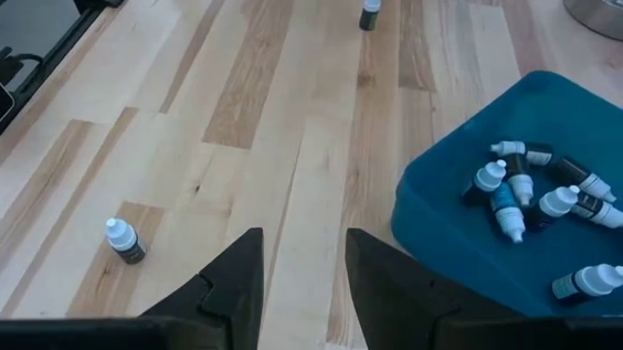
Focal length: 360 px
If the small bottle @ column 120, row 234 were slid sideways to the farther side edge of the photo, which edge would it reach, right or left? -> right
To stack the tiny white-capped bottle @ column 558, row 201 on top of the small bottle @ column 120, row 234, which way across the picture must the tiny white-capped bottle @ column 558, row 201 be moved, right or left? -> left
